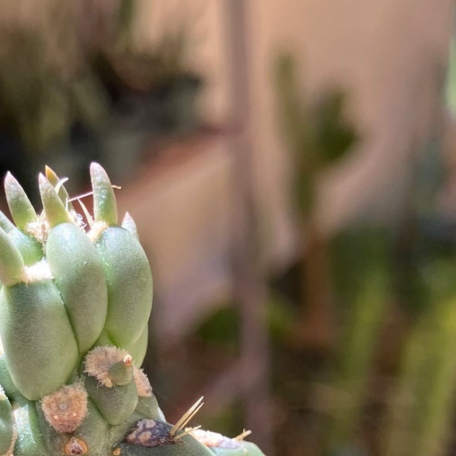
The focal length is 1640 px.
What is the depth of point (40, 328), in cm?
74.4
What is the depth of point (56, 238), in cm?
74.4
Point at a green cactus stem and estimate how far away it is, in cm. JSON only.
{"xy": [432, 388], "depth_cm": 198.8}
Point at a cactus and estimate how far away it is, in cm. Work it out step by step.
Position in the image: (311, 169)
Edge pixels: (293, 55), (320, 342)
Span in pixels = √((320 - 293)² + (342 - 55)²) = 288 px
Physical span ≈ 38.5 cm
Distance = focal length × physical span / span in pixels = 1640 × 38.5 / 288 = 219.2 cm
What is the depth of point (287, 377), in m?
2.125
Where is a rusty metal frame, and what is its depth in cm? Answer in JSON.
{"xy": [236, 18], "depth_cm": 183.3}
